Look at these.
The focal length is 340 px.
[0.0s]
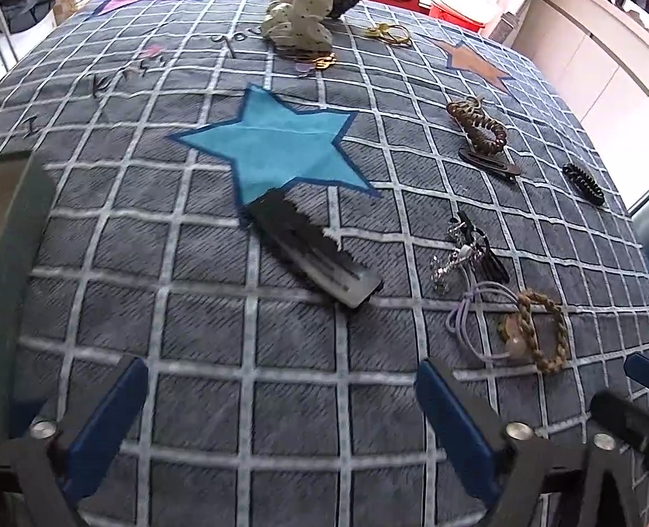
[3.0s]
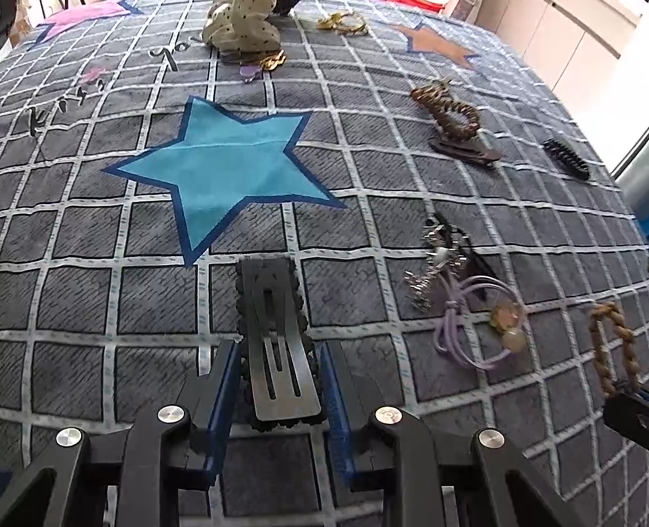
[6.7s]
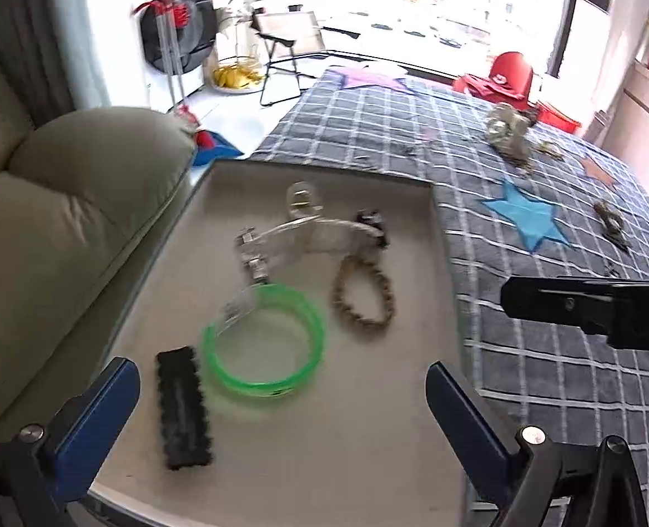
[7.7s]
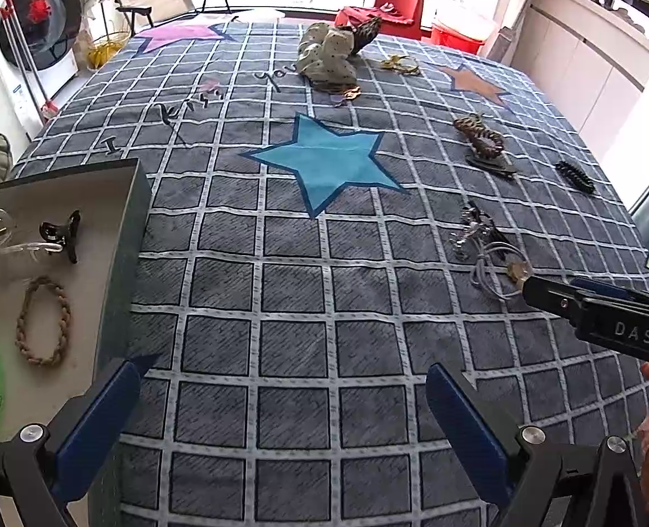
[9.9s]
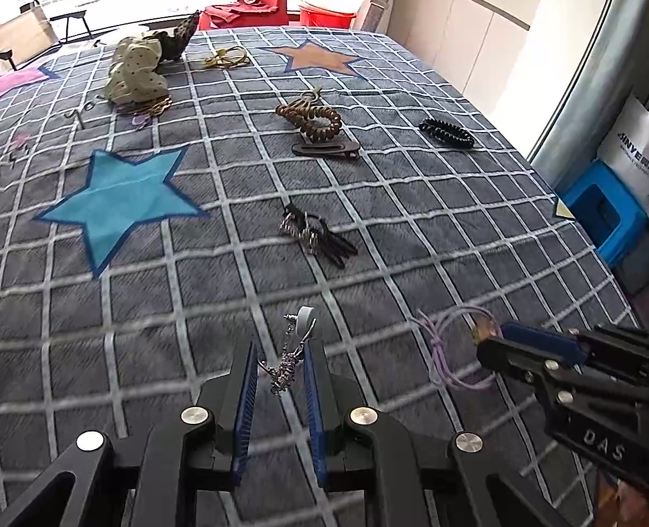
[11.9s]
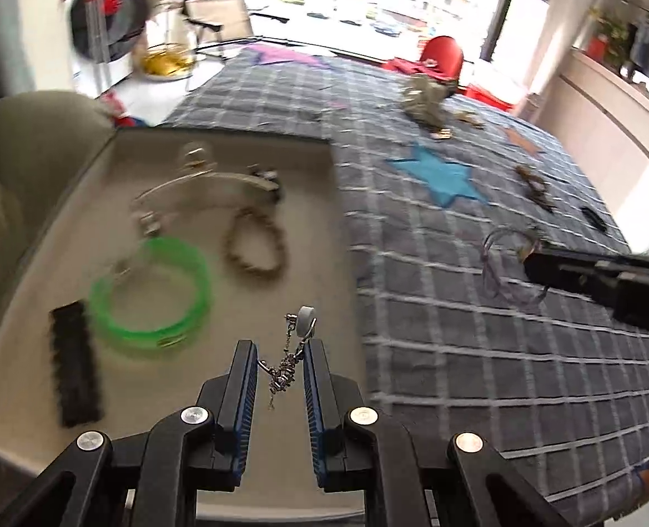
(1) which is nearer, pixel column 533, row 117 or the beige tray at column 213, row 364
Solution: the beige tray at column 213, row 364
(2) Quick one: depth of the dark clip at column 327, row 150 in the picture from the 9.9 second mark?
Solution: About 0.277 meters from the camera.
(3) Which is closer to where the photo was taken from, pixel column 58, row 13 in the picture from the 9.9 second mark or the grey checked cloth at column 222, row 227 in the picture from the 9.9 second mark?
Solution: The grey checked cloth at column 222, row 227 in the picture from the 9.9 second mark.
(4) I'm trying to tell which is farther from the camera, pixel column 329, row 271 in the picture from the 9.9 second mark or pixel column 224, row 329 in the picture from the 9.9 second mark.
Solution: Pixel column 329, row 271 in the picture from the 9.9 second mark, I'd say.
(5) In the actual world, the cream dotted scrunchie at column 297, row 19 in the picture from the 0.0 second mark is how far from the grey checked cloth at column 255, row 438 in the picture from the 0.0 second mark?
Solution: It comes to 0.322 meters.
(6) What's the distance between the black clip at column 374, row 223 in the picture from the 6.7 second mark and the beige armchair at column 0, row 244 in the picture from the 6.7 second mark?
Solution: Close to 0.524 meters.
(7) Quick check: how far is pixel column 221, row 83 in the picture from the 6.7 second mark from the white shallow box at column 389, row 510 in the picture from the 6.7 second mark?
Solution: That's roughly 2.204 meters.
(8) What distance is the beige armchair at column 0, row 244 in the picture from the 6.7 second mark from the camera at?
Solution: About 0.340 meters.
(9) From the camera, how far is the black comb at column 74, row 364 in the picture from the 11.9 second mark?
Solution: Maybe 0.149 meters.
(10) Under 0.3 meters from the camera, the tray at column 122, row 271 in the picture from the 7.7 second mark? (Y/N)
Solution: Y
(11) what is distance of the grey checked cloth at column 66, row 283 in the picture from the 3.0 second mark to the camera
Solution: Around 0.130 meters.
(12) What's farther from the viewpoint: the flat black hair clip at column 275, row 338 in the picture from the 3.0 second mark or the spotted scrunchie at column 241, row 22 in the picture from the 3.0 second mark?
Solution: The spotted scrunchie is farther.
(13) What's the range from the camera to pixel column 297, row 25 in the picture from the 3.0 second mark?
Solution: I'd say 0.303 meters.
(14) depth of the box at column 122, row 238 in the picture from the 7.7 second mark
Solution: Its depth is about 0.171 meters.
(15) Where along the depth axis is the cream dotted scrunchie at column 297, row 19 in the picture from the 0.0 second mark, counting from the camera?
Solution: Roughly 0.255 meters.
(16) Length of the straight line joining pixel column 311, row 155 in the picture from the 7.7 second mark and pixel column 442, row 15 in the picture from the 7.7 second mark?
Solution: Around 1.918 meters.
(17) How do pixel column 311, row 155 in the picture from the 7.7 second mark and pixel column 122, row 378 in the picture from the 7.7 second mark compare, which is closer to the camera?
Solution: Pixel column 122, row 378 in the picture from the 7.7 second mark, by the look of it.
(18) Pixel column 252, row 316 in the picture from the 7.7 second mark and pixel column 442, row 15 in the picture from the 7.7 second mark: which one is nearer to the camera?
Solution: Pretty sure it's pixel column 252, row 316 in the picture from the 7.7 second mark.
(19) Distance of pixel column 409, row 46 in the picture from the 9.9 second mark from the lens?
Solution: The camera is 1.686 meters from pixel column 409, row 46 in the picture from the 9.9 second mark.
